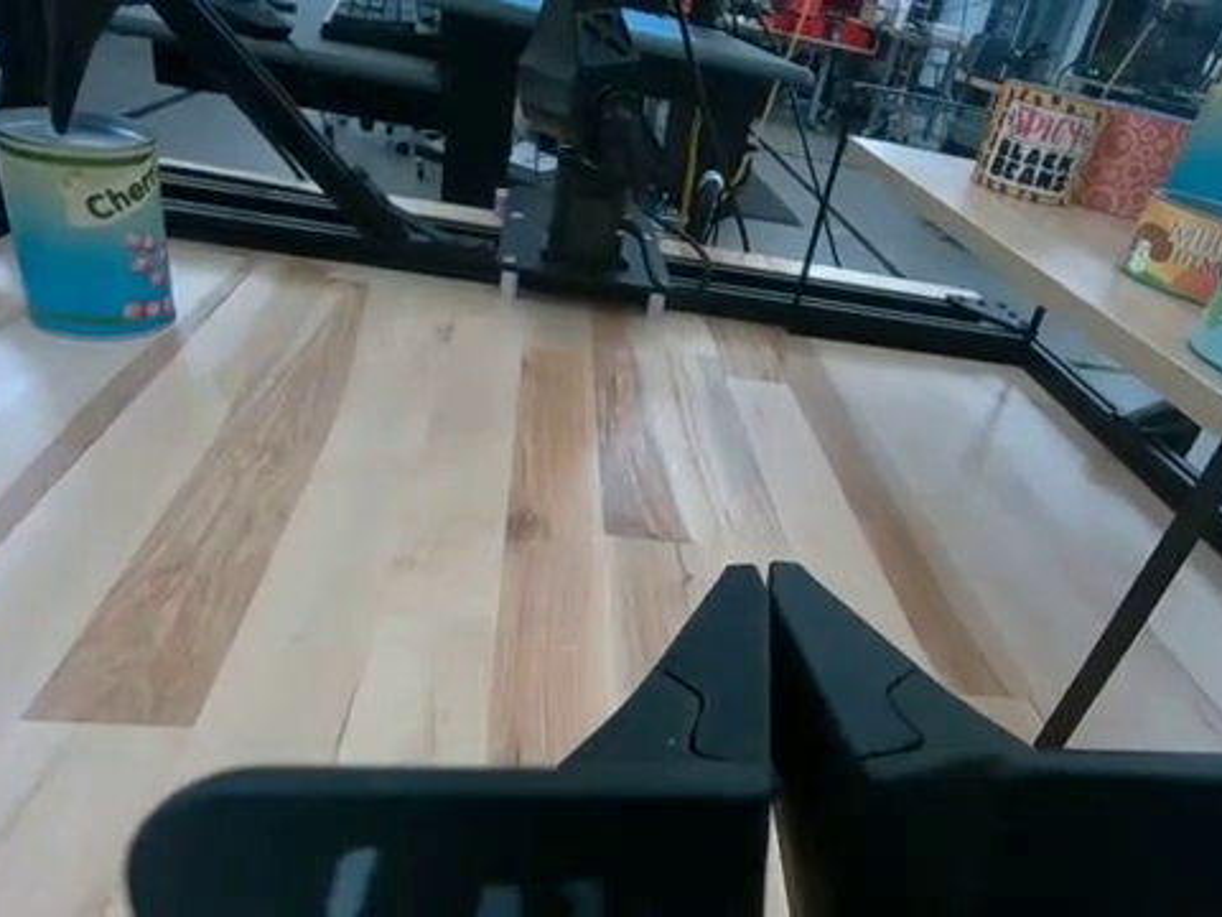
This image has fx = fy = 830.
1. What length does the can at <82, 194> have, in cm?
10.1
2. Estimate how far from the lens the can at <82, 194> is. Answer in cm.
38.4
